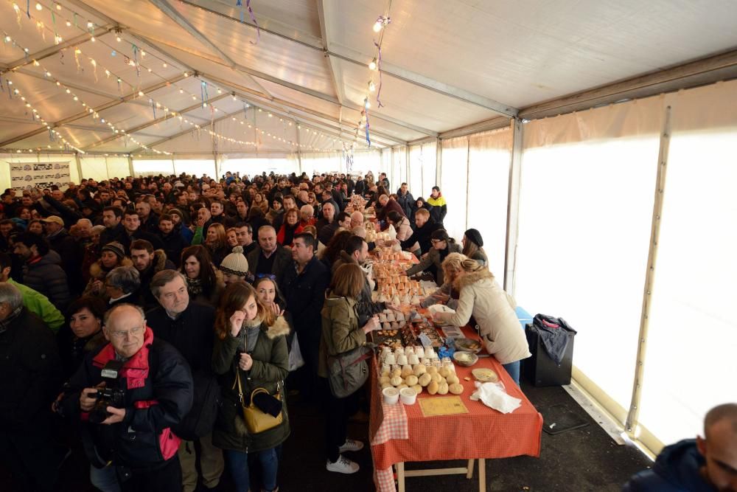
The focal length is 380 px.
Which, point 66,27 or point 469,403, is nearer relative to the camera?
point 469,403

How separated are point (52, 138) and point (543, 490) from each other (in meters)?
18.8

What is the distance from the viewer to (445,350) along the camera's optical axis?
9.85 ft

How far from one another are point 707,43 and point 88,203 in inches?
383

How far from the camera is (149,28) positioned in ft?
25.6

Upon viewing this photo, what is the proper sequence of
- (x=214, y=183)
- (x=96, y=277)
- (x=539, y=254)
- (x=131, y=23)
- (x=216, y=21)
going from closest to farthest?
(x=96, y=277), (x=539, y=254), (x=216, y=21), (x=131, y=23), (x=214, y=183)

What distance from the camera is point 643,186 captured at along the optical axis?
9.45ft

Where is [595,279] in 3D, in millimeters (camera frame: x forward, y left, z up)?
(3523, -2102, -307)

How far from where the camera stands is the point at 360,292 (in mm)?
2904

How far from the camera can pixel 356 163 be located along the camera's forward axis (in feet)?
88.6

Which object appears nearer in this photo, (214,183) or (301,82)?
(301,82)

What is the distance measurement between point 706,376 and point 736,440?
174 cm

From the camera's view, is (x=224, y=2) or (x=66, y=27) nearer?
(x=224, y=2)

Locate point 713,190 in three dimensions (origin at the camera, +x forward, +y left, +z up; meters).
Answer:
(2.29, -2.07, 0.33)

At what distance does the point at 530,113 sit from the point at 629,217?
212cm

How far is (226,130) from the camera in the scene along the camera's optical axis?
2292cm

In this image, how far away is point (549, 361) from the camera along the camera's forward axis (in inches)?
151

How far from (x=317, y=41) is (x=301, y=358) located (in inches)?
166

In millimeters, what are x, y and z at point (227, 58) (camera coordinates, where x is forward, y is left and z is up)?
(8930, 3307, 4386)

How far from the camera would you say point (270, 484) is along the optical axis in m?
2.61

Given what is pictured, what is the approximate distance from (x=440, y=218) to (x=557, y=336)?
4974 mm

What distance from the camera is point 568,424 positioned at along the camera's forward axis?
11.1 feet

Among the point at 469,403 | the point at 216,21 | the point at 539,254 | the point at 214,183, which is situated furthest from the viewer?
the point at 214,183
